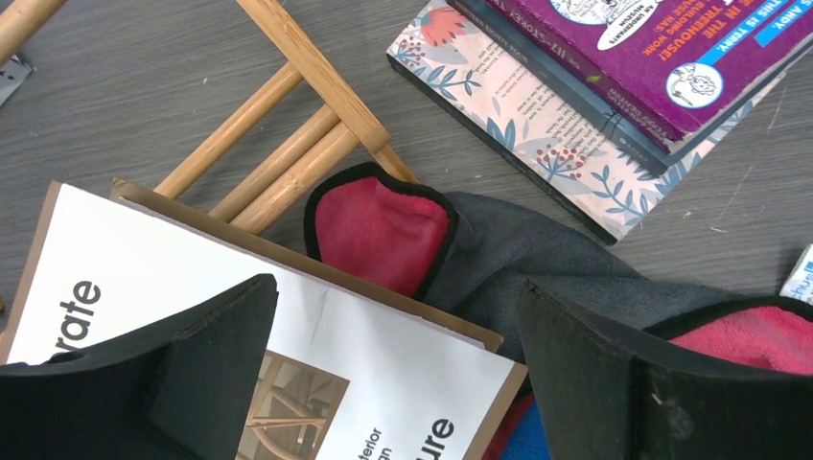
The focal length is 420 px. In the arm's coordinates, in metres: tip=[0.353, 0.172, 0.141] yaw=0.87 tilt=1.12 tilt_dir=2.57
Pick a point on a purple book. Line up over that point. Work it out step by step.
Purple book: pixel (673, 57)
Where the gripper would land: (441, 303)
Offset right in the image ≈ 0.124 m
Offset up in the image ≈ 0.112 m
Image right, in the arm's axes = (cos(yaw), sin(yaw)) = (cos(0.87), sin(0.87)) = (0.645, 0.764)
Image up, in the arm's axes = (-sin(yaw), cos(yaw)) = (-0.764, 0.645)
Move = offset right × image right + offset up × image up = 0.124 × (0.645, 0.764) + 0.112 × (-0.764, 0.645) = (-0.006, 0.167) m
New position = tip + move = (0.353, 0.172) + (-0.006, 0.167) = (0.347, 0.339) m
Distance to move = √((-0.006)² + 0.167²) = 0.167 m
Lined up before moving (within 0.02 m)? 0.167 ≥ 0.02, so no
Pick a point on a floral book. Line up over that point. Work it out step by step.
Floral book: pixel (444, 55)
Where the gripper would land: (441, 303)
Offset right in the image ≈ 0.007 m
Offset up in the image ≈ 0.162 m
Image right, in the arm's axes = (cos(yaw), sin(yaw)) = (cos(0.87), sin(0.87)) = (0.645, 0.764)
Image up, in the arm's axes = (-sin(yaw), cos(yaw)) = (-0.764, 0.645)
Move = offset right × image right + offset up × image up = 0.007 × (0.645, 0.764) + 0.162 × (-0.764, 0.645) = (-0.119, 0.110) m
New position = tip + move = (0.353, 0.172) + (-0.119, 0.110) = (0.234, 0.282) m
Distance to move = √((-0.119)² + 0.110²) = 0.162 m
Lined up before moving (within 0.02 m)? 0.162 ≥ 0.02, so no
